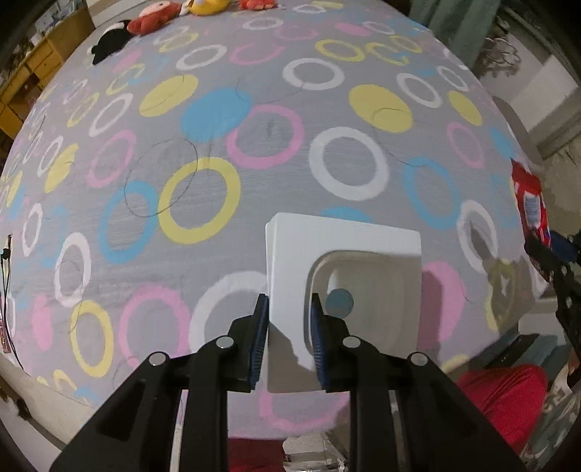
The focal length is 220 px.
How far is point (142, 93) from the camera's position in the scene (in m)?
0.277

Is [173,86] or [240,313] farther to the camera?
[173,86]

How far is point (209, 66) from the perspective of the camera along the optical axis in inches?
11.52

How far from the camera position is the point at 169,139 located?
0.825ft

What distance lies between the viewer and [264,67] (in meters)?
0.292

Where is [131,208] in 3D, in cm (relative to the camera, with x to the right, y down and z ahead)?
(-19.6, -4.4, 22.6)

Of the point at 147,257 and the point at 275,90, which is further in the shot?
the point at 275,90

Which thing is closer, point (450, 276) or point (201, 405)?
point (201, 405)

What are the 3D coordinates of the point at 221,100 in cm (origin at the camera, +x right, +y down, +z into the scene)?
(-9.9, -21.2, 27.0)

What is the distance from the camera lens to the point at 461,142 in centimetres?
27.7

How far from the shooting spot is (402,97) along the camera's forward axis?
291 mm

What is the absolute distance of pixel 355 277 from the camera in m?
0.128

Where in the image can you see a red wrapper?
(530, 203)

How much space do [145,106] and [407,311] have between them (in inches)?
17.54

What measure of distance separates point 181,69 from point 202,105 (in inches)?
6.15

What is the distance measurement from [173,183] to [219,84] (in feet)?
0.629

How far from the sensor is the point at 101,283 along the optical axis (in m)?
0.203

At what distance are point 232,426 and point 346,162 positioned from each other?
34.1 centimetres
